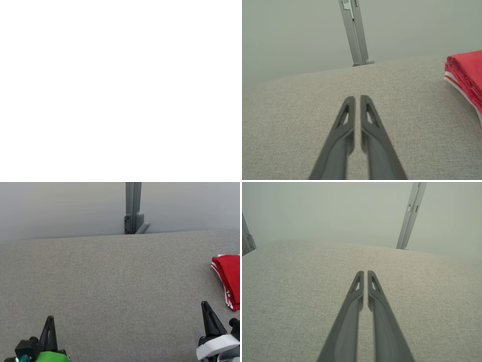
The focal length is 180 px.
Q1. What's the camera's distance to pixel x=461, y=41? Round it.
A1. 63 cm.

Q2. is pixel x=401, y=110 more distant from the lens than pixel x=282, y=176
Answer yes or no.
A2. Yes.

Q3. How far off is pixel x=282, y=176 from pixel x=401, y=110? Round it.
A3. 19 cm.

